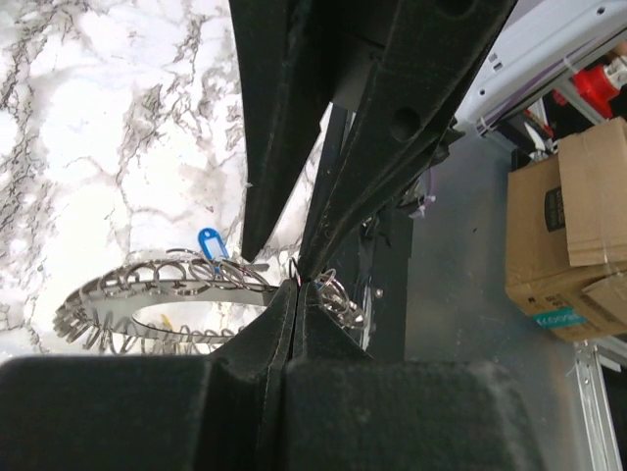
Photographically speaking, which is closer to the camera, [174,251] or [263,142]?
[263,142]

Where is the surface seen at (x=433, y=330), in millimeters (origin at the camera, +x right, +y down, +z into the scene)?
(154, 117, 500)

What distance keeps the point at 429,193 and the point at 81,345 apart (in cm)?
49.8

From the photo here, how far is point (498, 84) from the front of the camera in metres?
0.39

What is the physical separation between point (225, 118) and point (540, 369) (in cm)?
58.6

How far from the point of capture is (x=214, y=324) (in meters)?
0.35

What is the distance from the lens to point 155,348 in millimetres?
325

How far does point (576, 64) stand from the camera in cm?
64.2

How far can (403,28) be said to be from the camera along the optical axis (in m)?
0.09

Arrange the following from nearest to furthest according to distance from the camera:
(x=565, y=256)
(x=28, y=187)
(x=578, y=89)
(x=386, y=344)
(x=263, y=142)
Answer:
(x=263, y=142), (x=28, y=187), (x=386, y=344), (x=565, y=256), (x=578, y=89)

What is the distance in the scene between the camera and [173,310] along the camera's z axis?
1.116 feet

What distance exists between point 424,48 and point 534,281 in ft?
1.85

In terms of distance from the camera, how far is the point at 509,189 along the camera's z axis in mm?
713

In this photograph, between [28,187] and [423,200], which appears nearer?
[28,187]

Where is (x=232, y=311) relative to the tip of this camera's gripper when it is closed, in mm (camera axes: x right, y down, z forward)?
(-74, 50, 219)

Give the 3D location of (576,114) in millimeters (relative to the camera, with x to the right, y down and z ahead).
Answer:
(842, -406, 1227)

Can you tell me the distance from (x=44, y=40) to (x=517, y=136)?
822 mm

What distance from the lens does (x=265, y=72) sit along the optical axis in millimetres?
111

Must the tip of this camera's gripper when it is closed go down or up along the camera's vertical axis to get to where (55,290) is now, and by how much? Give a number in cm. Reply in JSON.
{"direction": "down", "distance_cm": 2.1}

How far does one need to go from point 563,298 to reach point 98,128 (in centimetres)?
62.2

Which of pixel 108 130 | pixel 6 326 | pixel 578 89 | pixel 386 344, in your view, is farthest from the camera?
pixel 578 89

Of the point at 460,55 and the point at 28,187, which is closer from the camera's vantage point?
the point at 460,55

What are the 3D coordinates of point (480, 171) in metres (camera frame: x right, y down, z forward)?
(0.308, -0.129, 0.716)

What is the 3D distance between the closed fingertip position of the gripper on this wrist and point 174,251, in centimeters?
24.6

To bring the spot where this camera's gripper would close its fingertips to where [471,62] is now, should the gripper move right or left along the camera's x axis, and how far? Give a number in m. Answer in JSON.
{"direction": "right", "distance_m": 0.041}

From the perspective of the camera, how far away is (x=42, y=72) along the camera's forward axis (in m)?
0.36

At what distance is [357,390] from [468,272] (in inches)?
23.62
